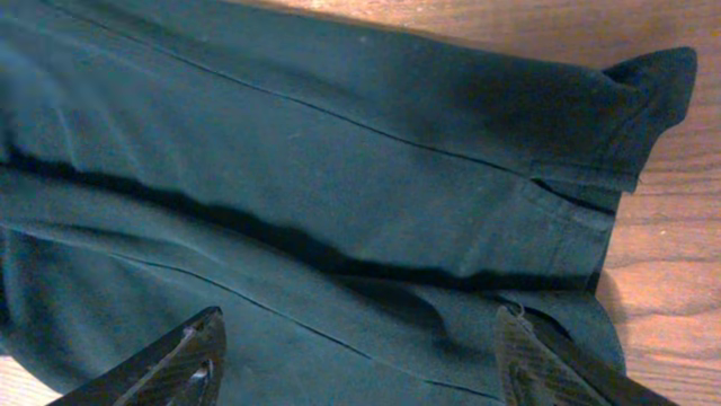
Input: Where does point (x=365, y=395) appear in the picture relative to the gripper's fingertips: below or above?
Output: below
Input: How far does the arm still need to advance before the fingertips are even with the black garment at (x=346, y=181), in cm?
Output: 11.8 centimeters
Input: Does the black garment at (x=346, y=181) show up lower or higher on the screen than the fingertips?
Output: higher
